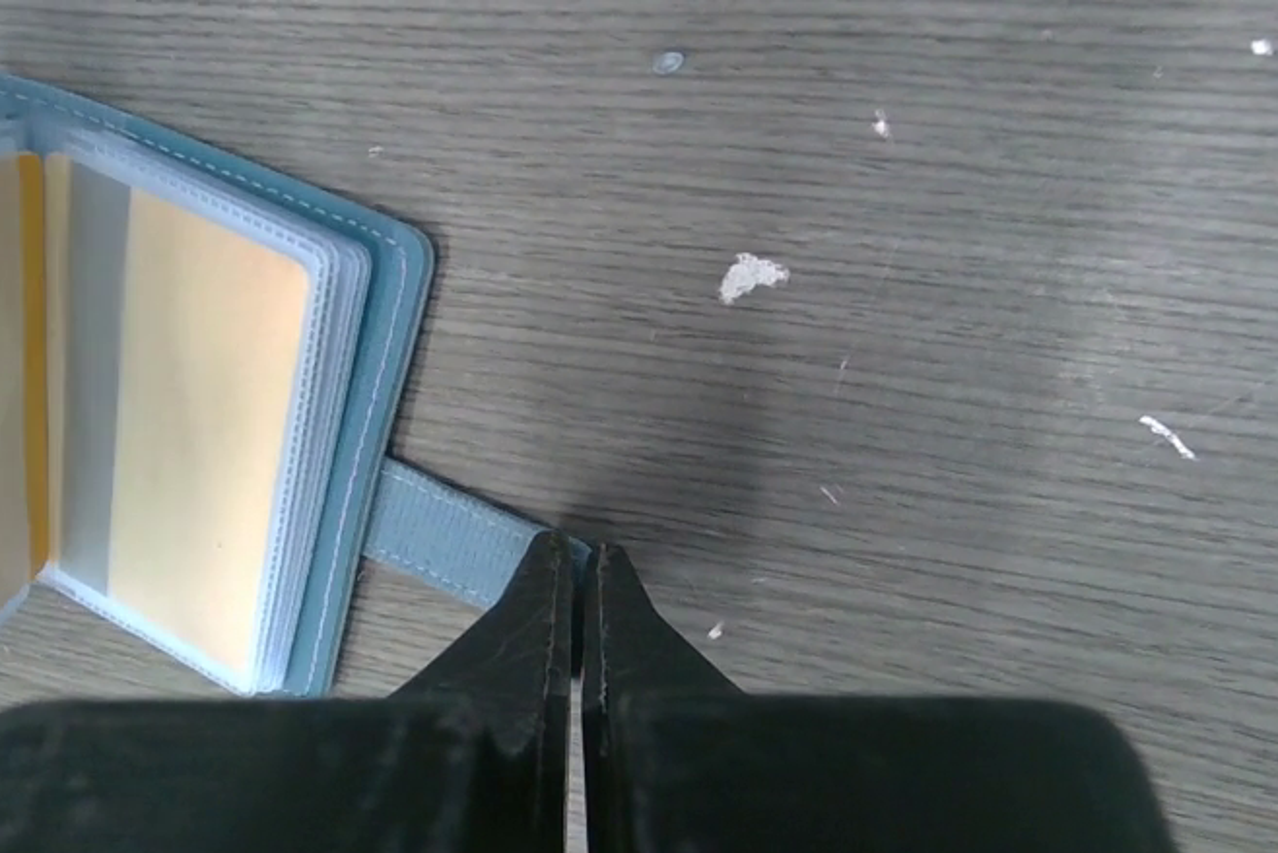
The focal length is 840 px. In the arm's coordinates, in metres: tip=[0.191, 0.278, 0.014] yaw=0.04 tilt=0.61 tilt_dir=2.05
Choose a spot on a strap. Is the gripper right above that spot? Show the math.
Strap: at (441, 535)
Spot straight below the gripper: (586, 557)
Error right in the image: about -0.027 m
Error up in the image: about 0.002 m
Image right, in the arm's axes = (cos(yaw), sin(yaw)) = (cos(0.04), sin(0.04)) = (0.999, 0.040)
Image up, in the arm's axes = (-sin(yaw), cos(yaw)) = (-0.040, 0.999)
Move = error right * image right + error up * image up = -0.027 * (0.999, 0.040) + 0.002 * (-0.040, 0.999) = (-0.027, 0.001) m
Target = tip + move = (0.191, 0.278) + (-0.027, 0.001) = (0.164, 0.279) m
Distance to move = sqrt((-0.027)^2 + 0.001^2) = 0.027 m
Lined up (within 0.02 m)? 0.027 >= 0.02, so no
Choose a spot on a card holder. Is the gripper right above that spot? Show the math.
Card holder: at (94, 319)
Spot straight below the gripper: (586, 557)
Error right in the image: about -0.088 m
Error up in the image: about 0.041 m
Image right, in the arm's axes = (cos(yaw), sin(yaw)) = (cos(0.04), sin(0.04)) = (0.999, 0.040)
Image up, in the arm's axes = (-sin(yaw), cos(yaw)) = (-0.040, 0.999)
Move = error right * image right + error up * image up = -0.088 * (0.999, 0.040) + 0.041 * (-0.040, 0.999) = (-0.090, 0.037) m
Target = tip + move = (0.191, 0.278) + (-0.090, 0.037) = (0.101, 0.315) m
Distance to move = sqrt((-0.090)^2 + 0.037^2) = 0.097 m
Lined up (within 0.02 m)? 0.097 >= 0.02, so no
